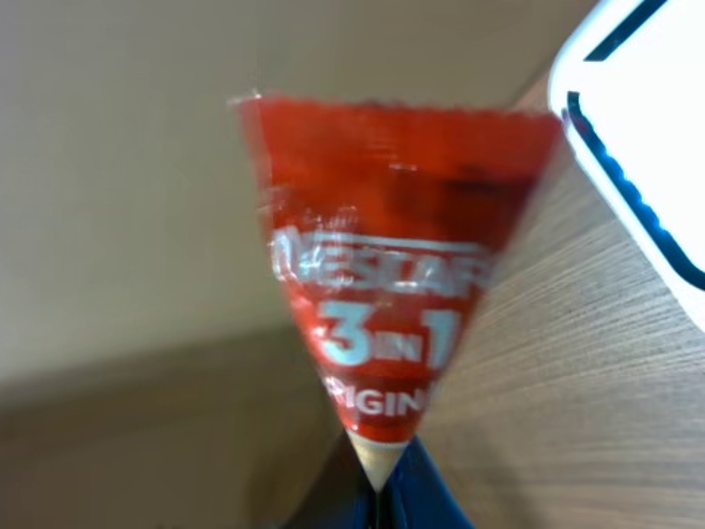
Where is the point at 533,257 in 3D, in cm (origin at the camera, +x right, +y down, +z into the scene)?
(11.8, -0.4, 30.3)

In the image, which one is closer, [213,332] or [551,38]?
[551,38]

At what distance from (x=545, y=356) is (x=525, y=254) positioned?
0.07 meters

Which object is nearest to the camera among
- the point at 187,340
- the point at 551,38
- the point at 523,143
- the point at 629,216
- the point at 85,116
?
the point at 523,143

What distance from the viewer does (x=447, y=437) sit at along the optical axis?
441 mm

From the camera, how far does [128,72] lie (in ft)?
0.67

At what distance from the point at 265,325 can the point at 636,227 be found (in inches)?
21.99

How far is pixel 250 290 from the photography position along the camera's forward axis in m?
0.52

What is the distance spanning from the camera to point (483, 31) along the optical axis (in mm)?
231

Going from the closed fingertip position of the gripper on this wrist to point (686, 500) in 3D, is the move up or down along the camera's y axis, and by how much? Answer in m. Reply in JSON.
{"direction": "down", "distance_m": 0.081}

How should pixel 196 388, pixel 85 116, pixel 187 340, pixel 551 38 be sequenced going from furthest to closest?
pixel 196 388
pixel 187 340
pixel 551 38
pixel 85 116

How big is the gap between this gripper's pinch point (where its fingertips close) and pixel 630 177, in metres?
0.12

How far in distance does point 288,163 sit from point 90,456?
2.655 feet

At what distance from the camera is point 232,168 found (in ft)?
0.98

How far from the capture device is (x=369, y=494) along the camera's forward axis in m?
0.07

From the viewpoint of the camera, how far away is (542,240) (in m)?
0.29

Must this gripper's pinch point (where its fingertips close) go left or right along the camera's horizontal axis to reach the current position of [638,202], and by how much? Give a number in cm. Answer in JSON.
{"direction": "right", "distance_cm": 8.7}

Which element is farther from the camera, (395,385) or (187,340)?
(187,340)

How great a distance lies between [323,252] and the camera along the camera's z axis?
0.07 m

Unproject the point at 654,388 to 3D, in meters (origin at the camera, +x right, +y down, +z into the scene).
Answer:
(0.153, 0.063, 0.232)

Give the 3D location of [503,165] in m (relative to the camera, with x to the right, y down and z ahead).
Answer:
(0.020, -0.013, 0.062)

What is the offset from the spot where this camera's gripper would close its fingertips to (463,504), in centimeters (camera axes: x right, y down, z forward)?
(9.7, 18.6, 33.6)

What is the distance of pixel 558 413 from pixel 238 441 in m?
0.61

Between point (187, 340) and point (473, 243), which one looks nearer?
point (473, 243)

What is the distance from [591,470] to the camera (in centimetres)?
27.9

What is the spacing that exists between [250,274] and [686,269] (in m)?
0.39

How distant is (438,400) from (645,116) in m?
0.36
